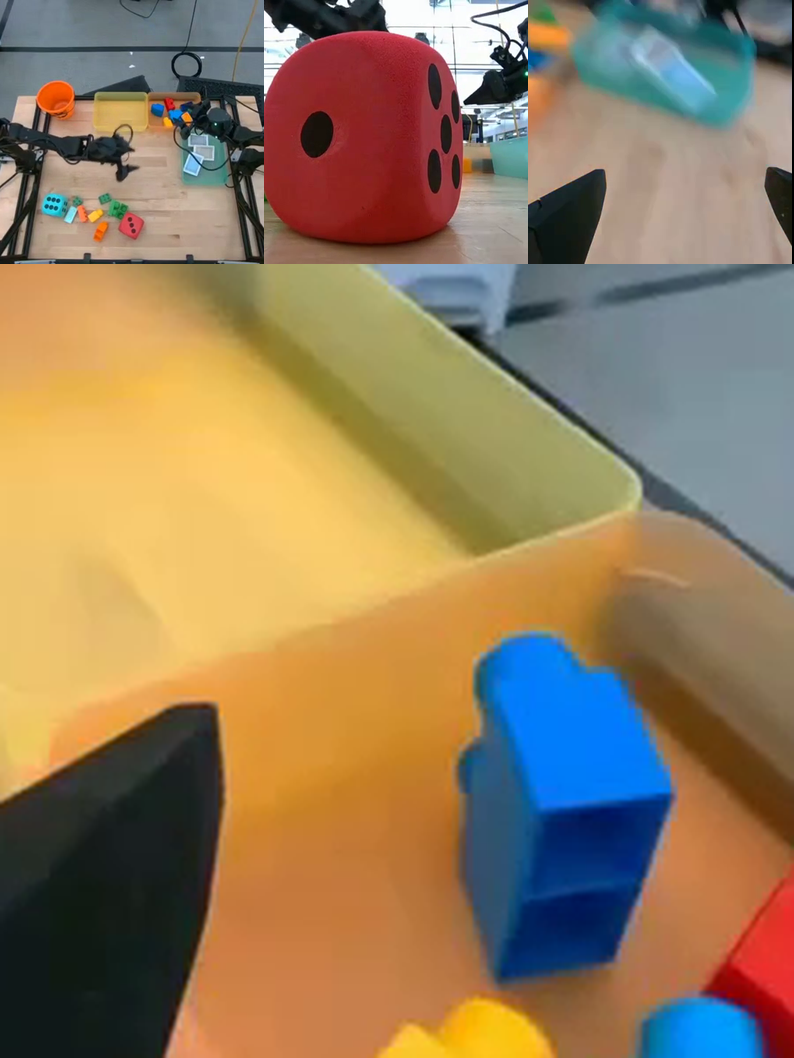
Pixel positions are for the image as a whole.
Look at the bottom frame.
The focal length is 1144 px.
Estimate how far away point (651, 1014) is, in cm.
25.2
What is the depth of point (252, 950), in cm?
27.0
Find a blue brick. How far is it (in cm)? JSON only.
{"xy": [555, 798], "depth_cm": 23.9}
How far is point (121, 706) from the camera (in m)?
0.239
